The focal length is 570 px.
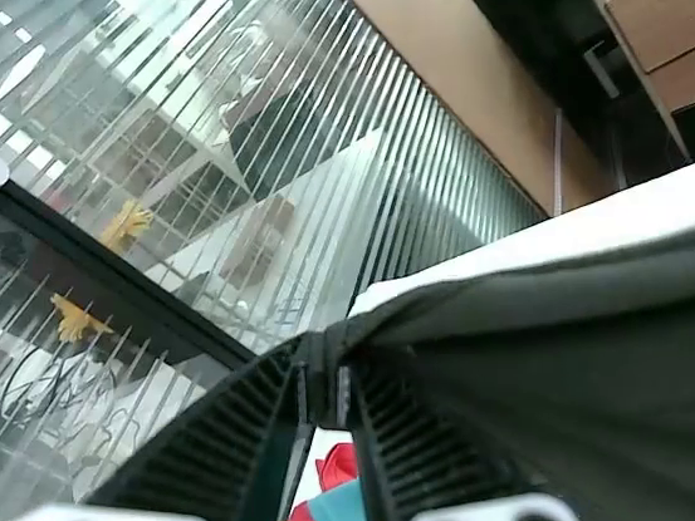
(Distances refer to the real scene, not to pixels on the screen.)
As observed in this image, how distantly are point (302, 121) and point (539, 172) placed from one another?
72.5 centimetres

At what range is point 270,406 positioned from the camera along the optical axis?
0.344 ft

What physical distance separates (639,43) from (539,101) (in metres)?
0.371

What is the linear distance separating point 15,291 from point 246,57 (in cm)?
59.6

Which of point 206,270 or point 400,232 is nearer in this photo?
point 206,270

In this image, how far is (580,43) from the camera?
1.931m

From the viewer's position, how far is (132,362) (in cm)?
69.1

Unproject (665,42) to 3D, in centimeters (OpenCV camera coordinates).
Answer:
(71.6, -49.2, 126.6)

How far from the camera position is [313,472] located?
60.6cm

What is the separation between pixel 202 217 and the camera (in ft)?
2.732

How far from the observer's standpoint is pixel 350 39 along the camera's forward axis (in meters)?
1.260

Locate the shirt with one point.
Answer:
(558, 383)

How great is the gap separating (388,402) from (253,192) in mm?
834

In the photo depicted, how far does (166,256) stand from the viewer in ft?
2.519

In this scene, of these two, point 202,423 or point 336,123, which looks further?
point 336,123

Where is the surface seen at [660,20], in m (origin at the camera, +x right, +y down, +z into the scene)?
(0.691, -0.530, 1.241)

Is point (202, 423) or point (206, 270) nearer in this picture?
point (202, 423)

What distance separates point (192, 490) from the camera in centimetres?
8.4
